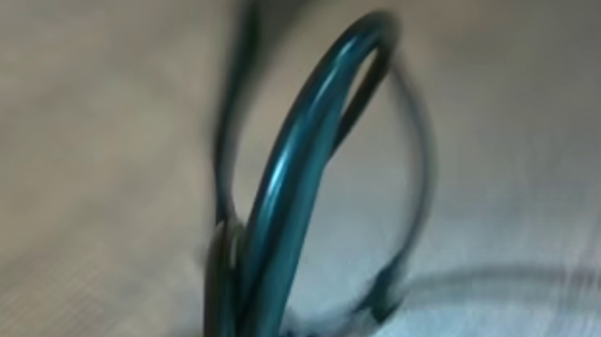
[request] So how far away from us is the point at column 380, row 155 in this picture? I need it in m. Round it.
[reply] 0.32 m
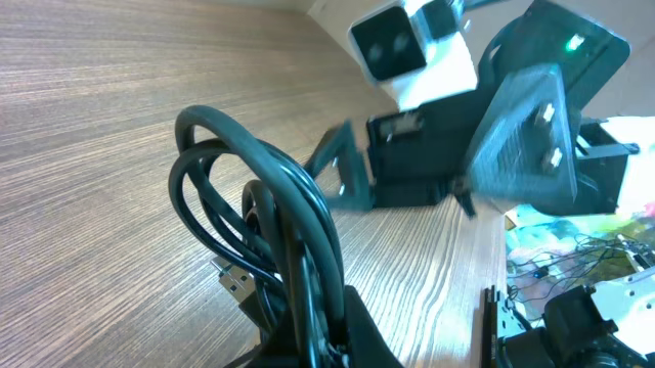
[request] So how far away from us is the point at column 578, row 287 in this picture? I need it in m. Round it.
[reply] 0.40 m
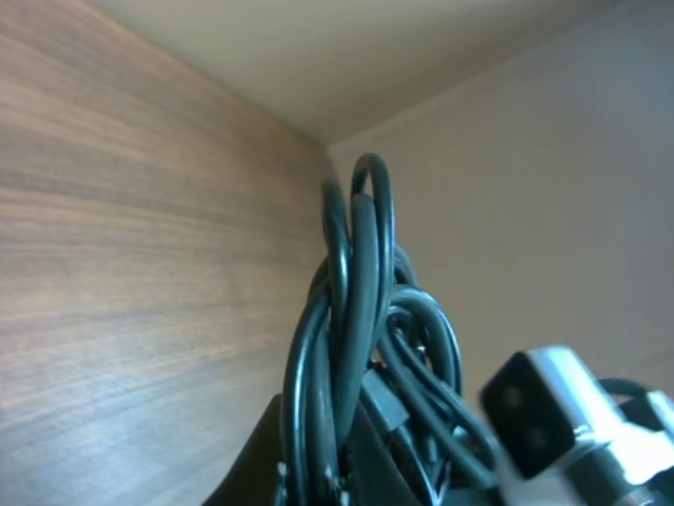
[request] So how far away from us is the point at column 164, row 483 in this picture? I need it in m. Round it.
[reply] 0.33 m
